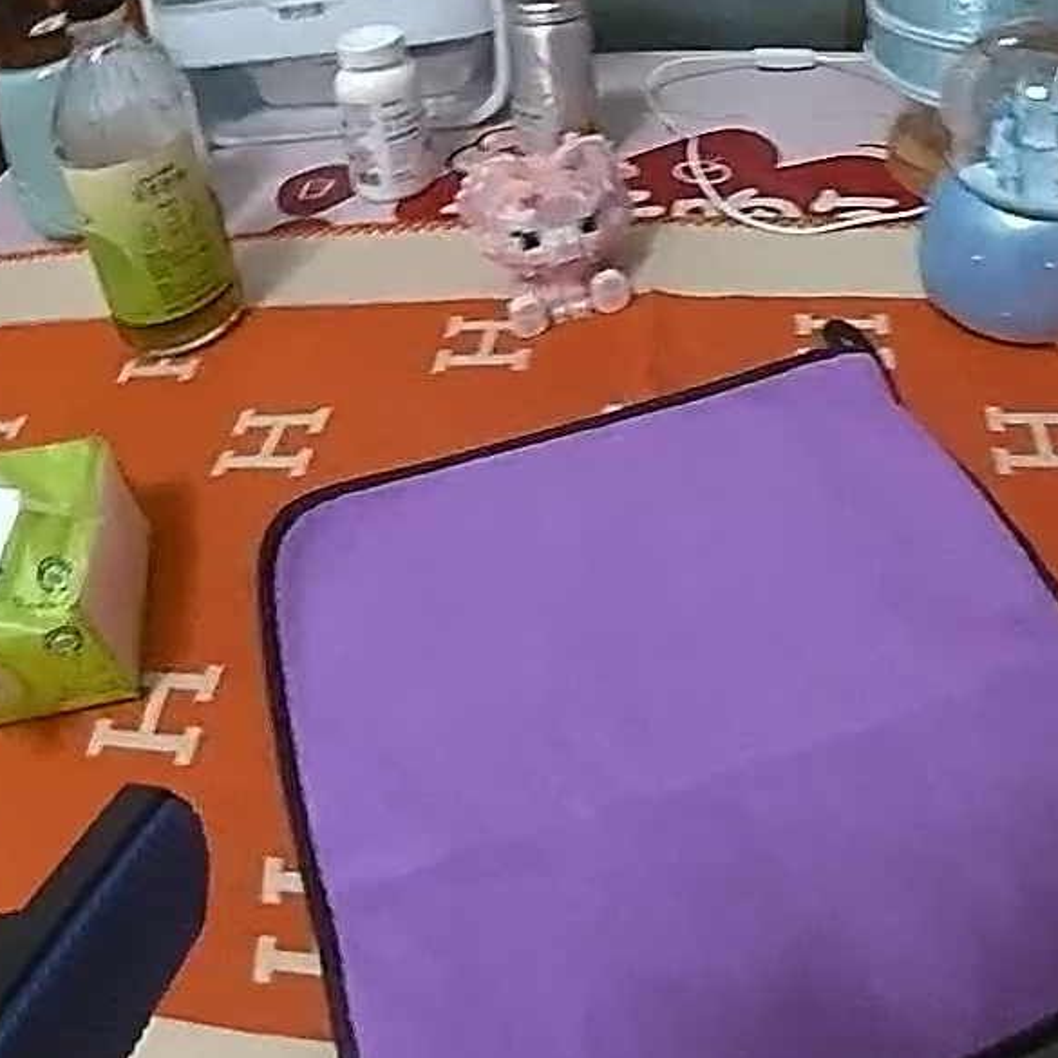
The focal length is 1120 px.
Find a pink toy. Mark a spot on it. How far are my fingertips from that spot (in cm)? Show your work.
Where the fingertips would meet: at (658, 773), depth ≈ 13.1 cm
Pink toy: at (541, 216), depth ≈ 51.2 cm
Forward = object depth − fingertip depth = 51.2 − 13.1 = 38.1 cm
Right of the fingertips ≈ -5.6 cm
Down from the fingertips ≈ -16.0 cm
Distance = √(forward² + right² + down²) = √(38.1² + (-5.6)² + (-16.0)²) = 41.7 cm
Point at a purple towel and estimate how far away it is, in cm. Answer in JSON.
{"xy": [722, 794], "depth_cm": 35.4}
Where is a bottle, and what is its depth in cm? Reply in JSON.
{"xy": [129, 151], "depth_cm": 46.3}
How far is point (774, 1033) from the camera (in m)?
0.295
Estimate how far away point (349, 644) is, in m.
0.399
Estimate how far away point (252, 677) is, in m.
0.398
